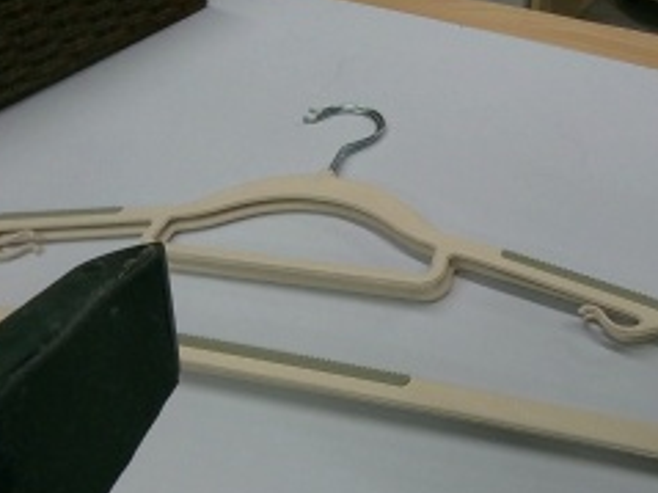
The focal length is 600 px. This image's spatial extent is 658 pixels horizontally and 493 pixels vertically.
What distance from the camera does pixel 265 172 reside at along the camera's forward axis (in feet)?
1.170

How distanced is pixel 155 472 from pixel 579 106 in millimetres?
308

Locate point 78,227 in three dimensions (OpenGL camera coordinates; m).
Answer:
(-0.132, 0.011, -0.338)

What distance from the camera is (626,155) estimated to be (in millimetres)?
319

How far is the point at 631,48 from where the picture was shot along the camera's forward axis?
441mm

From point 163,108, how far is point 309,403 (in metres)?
0.264

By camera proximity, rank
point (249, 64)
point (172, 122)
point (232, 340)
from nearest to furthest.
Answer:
point (232, 340) → point (172, 122) → point (249, 64)

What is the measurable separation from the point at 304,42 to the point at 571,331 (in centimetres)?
32.5

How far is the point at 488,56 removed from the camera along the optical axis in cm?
42.2

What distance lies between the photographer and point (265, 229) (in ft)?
1.051

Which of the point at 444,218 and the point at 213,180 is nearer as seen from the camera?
the point at 444,218

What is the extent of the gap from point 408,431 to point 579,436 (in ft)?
0.204

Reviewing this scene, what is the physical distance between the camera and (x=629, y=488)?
0.195 metres

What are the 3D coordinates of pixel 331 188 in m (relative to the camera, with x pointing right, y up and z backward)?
(0.002, 0.032, -0.328)

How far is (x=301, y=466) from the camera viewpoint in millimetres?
222

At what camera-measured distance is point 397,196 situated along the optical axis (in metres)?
0.325

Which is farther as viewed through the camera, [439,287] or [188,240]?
[188,240]

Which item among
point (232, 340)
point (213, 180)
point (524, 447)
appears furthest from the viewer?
point (213, 180)

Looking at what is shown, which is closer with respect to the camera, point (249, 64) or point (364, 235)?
point (364, 235)

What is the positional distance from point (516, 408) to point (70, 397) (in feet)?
0.603

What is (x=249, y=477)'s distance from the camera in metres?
0.223

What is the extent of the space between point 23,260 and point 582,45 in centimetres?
41.5

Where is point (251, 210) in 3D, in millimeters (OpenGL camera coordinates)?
(-40, 20, -329)
